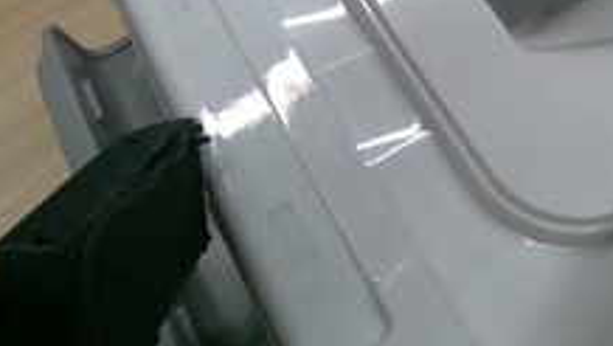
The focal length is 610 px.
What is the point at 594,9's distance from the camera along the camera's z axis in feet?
0.460

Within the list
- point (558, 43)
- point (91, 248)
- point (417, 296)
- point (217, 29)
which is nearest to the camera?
point (91, 248)

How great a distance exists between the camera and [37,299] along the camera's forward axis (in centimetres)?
7.0

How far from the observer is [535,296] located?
0.098 m

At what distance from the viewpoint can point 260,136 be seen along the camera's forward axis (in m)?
0.101

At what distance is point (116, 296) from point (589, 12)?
0.405 ft

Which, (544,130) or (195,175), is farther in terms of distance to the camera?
(544,130)

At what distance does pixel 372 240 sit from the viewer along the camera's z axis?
9.5cm

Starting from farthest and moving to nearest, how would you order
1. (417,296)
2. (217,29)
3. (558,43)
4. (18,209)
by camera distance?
(18,209) → (558,43) → (217,29) → (417,296)

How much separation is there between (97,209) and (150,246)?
0.42 inches

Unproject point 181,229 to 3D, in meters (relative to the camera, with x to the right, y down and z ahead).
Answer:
(-0.017, 0.008, 0.091)

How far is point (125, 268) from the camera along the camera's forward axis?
7.7 centimetres

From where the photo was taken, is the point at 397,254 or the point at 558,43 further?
the point at 558,43

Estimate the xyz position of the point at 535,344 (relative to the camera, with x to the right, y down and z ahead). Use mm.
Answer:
(36, 27, 94)

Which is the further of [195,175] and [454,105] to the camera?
[454,105]

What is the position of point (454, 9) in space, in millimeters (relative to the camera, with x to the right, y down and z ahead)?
(34, -37, 134)

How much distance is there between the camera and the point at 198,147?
9.8 cm

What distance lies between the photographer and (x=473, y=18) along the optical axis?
5.23 inches

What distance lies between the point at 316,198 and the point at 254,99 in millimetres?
21

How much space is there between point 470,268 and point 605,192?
0.031 meters

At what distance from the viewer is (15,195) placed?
0.241 m

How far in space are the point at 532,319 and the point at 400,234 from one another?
26 mm
